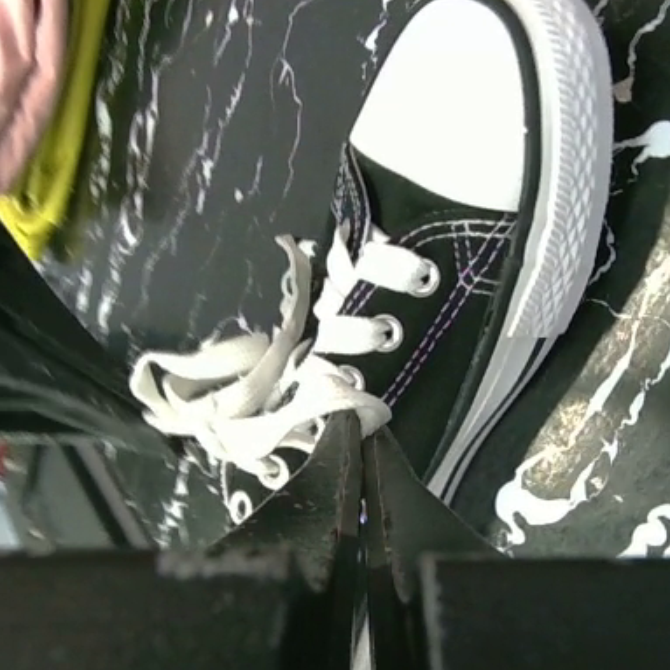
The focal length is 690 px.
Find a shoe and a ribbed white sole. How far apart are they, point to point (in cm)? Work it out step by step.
Shoe: pixel (452, 270), depth: about 17.2 cm
Ribbed white sole: pixel (560, 25), depth: about 15.8 cm
Difference across the image: about 6.0 cm
Depth difference = 17.2 - 15.8 = 1.4 cm
Straight-line distance = sqrt(difference across the image^2 + depth difference^2) = sqrt(6.0^2 + 1.4^2) = 6.2 cm
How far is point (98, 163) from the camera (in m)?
0.418
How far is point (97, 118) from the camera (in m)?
0.418
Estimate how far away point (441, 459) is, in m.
0.199
